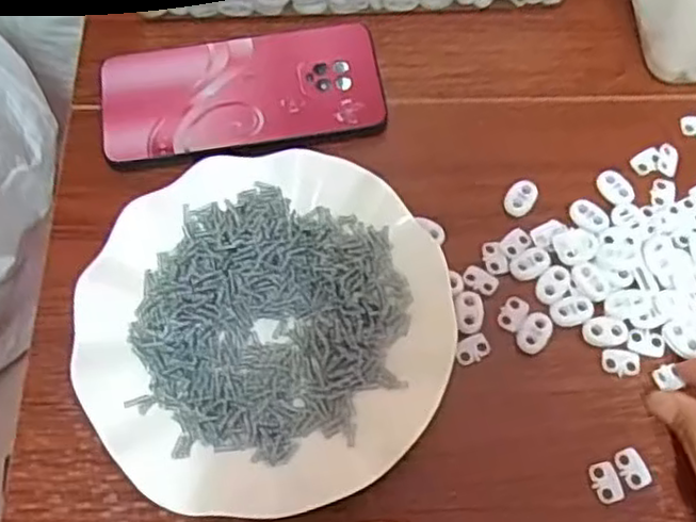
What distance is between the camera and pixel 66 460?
370 mm

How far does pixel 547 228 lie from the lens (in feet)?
1.326

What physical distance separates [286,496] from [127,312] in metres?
0.124

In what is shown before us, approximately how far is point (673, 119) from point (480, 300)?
16.6 cm

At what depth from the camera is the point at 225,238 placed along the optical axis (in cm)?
38.7

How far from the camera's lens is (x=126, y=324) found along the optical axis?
37.3cm

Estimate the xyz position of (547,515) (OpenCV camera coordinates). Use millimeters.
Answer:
(94, 120, 347)

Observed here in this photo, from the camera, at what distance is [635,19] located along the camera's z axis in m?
0.461

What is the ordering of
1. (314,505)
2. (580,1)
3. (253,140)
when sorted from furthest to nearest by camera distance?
(580,1) → (253,140) → (314,505)

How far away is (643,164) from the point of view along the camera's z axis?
1.380ft

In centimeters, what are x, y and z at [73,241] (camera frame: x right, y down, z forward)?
(-15.2, -1.1, 40.6)

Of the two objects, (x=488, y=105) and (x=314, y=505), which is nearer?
(x=314, y=505)

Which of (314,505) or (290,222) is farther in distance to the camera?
(290,222)

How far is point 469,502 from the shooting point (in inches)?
13.56

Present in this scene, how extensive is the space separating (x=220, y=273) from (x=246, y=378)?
2.23 inches

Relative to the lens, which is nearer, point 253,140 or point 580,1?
point 253,140

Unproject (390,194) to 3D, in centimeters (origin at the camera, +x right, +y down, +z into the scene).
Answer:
(2.3, -3.6, 39.3)

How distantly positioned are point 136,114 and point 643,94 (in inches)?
11.89

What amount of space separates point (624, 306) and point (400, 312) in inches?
4.62

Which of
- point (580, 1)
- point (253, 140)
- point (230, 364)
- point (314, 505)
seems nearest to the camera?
point (314, 505)

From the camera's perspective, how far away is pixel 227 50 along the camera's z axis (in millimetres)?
450

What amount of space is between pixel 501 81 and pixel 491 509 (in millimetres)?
254

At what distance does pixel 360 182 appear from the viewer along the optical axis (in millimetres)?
399
